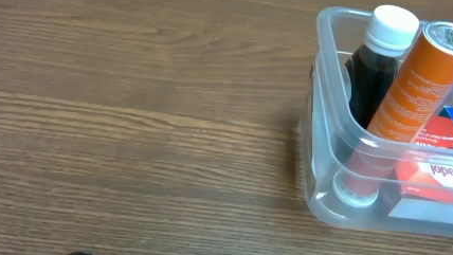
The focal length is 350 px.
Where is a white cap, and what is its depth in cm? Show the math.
Location: (395, 23)
Edge pixels: (382, 54), (401, 7)
Span in pixels = √((401 − 382)² + (54 − 7)²) = 51 px
Physical span ≈ 3.3 cm
Distance = focal length × physical span ÷ span in pixels = 350 × 3.3 ÷ 51 = 22.6 cm
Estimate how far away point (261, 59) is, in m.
0.356
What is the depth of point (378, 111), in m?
0.210
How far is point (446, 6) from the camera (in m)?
0.522
